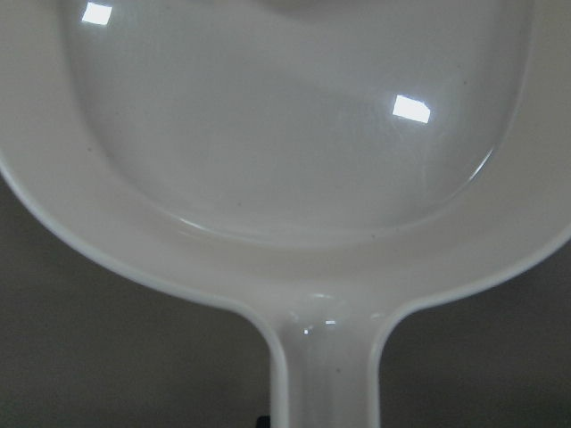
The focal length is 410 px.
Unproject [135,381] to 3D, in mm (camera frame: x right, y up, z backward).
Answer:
(-71, -77, -194)

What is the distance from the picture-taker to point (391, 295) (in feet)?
0.45

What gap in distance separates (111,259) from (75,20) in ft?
0.38

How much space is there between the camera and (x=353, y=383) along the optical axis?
127mm

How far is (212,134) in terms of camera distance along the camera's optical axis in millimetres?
184

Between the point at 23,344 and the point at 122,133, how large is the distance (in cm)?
10.9

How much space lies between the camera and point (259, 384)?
198 millimetres

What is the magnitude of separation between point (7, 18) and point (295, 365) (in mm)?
160

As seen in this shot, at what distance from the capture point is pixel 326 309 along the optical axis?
139mm

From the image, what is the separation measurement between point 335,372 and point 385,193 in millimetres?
87

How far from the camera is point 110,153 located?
0.17 meters

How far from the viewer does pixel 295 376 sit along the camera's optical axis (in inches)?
5.00

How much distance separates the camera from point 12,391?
0.19m

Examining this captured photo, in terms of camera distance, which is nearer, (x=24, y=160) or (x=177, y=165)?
(x=24, y=160)

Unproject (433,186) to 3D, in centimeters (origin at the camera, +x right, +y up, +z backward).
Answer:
(6.7, 1.3, -18.8)

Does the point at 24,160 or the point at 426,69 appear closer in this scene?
the point at 24,160

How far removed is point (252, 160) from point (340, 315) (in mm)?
81

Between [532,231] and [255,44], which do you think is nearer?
[532,231]

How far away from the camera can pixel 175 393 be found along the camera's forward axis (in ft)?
0.64

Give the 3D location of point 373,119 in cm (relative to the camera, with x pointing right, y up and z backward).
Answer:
(4.0, 4.4, -18.9)
